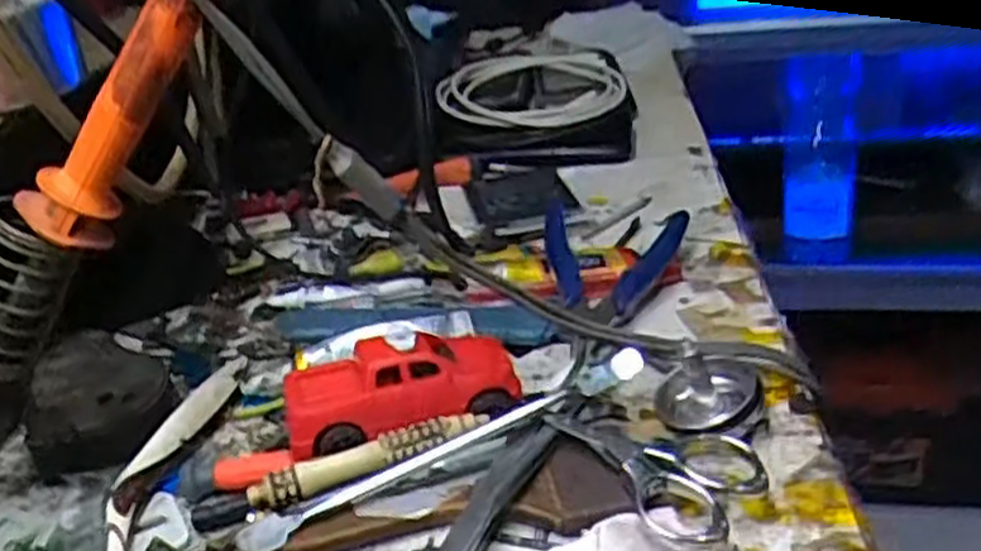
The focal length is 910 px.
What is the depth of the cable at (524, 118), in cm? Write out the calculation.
Edges: (434, 95), (628, 87)
Real size: about 15.2 cm
Apparent size = sqrt((628 - 434)^2 + (95 - 87)^2) = 194 px
Distance from the camera = focal length * real size / apparent size = 910 * 15.2 / 194 = 71.3 cm
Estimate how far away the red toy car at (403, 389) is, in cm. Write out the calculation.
Edges: (285, 412), (510, 353)
Real size: about 9.5 cm
Apparent size = sqrt((510 - 285)^2 + (412 - 353)^2) = 233 px
Distance from the camera = focal length * real size / apparent size = 910 * 9.5 / 233 = 37.1 cm
